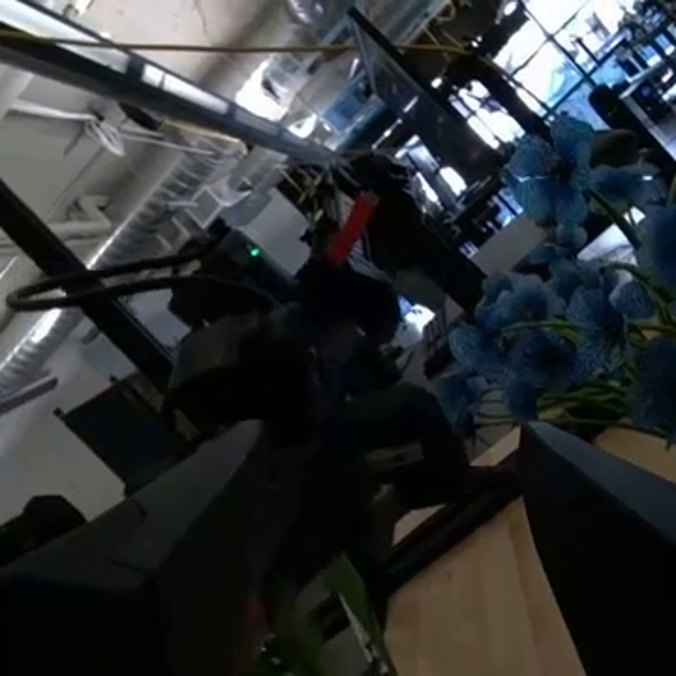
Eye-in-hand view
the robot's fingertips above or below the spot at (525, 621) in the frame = Above
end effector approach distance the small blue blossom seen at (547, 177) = 5 in
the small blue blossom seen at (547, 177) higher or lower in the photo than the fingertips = Higher
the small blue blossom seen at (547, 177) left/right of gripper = Right
